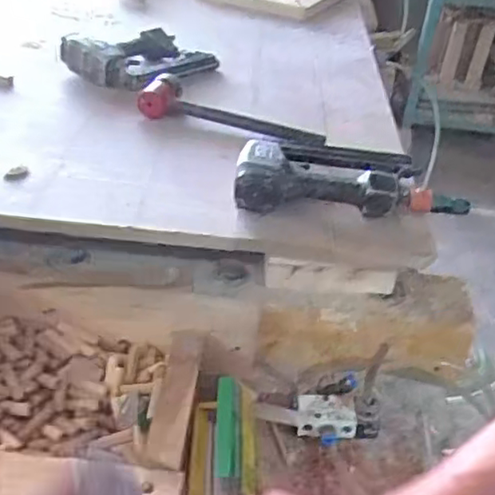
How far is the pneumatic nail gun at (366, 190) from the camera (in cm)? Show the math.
Edge pixels: (234, 174), (470, 208)
Physical size: about 31.0 cm
Size in the image = sqrt((470 - 234)^2 + (208 - 174)^2) = 238 px
Focal length: about 630 px
Depth = focal length * physical size / size in the image = 630 * 31.0 / 238 = 82.1 cm
